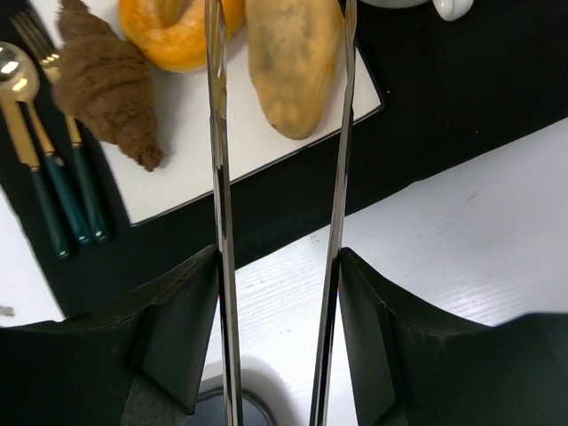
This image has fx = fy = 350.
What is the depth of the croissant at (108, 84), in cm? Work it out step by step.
Real size ~ 6.0 cm
Endpoints: (78, 119), (137, 51)
Apparent size = sqrt((137 - 78)**2 + (119 - 51)**2) = 90 px
Depth = focal length * real size / apparent size = 350 * 6.0 / 90 = 23.3 cm
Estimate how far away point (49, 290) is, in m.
0.329
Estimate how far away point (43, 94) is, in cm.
29.7
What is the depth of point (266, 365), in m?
0.297
